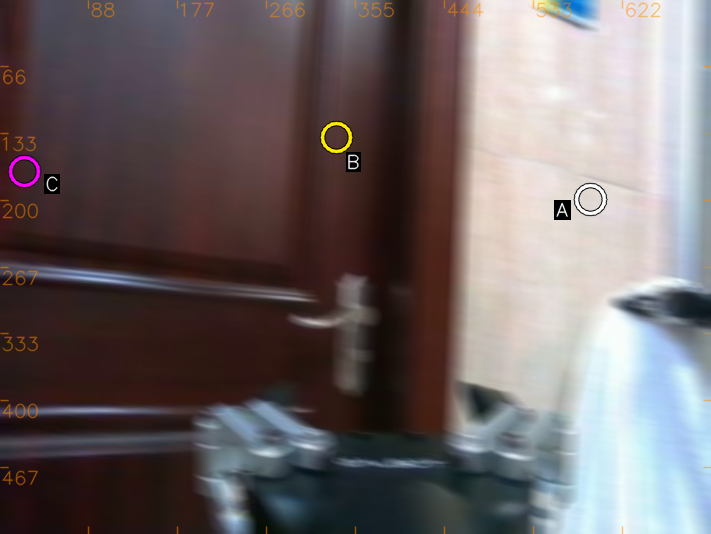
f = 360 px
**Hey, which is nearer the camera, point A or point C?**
point C

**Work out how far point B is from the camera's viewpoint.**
roughly 608 mm

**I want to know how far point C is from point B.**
roughly 421 mm

